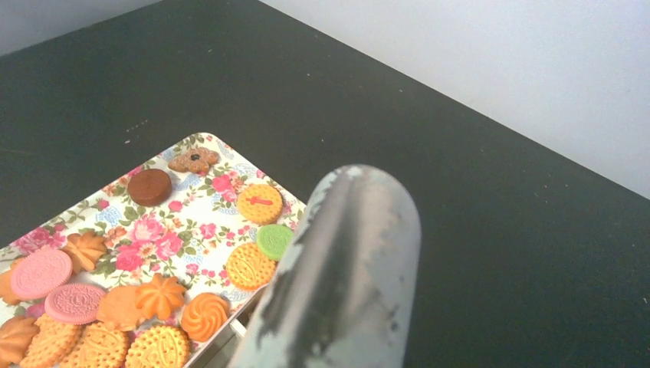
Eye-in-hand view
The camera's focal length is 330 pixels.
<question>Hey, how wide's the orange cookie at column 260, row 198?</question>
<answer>About 0.049m</answer>
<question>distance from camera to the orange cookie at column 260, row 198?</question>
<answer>About 0.369m</answer>
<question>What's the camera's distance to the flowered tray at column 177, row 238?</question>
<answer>About 0.345m</answer>
